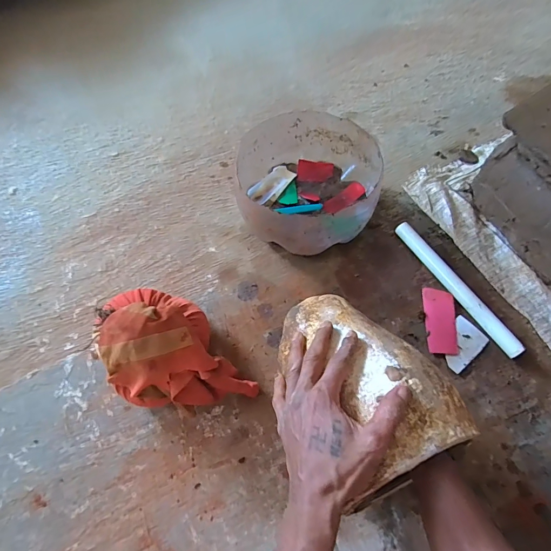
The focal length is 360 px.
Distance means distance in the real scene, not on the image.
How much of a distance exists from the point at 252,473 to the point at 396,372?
0.818ft

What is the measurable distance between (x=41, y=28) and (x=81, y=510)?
1.226 metres

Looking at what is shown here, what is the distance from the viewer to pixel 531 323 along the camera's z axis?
54.6 centimetres

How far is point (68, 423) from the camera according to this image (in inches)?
19.87

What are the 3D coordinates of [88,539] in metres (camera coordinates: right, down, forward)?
(-0.231, 0.327, 0.443)

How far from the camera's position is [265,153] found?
0.671m

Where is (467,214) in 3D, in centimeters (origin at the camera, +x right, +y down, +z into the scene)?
(34.5, -10.9, 64.2)

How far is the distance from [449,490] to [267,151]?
57.8cm

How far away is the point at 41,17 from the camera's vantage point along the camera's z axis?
1060mm

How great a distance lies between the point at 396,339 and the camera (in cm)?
41.2

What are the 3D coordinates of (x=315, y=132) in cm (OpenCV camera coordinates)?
(7.3, -26.3, 65.9)

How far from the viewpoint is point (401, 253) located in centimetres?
61.8

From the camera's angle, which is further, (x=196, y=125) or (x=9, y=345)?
(x=196, y=125)

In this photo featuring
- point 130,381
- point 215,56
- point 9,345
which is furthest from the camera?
point 215,56

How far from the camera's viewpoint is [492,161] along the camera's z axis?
0.580 m

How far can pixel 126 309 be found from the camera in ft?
1.459

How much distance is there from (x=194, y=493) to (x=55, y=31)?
4.053ft

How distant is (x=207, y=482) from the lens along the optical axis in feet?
1.535

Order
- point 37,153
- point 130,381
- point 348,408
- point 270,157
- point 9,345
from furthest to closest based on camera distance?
point 37,153 → point 270,157 → point 9,345 → point 130,381 → point 348,408

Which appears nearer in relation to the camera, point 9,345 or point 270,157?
point 9,345

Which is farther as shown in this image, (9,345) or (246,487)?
(9,345)

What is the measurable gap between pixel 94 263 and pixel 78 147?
12.46 inches

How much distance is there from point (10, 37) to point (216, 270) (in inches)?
39.14
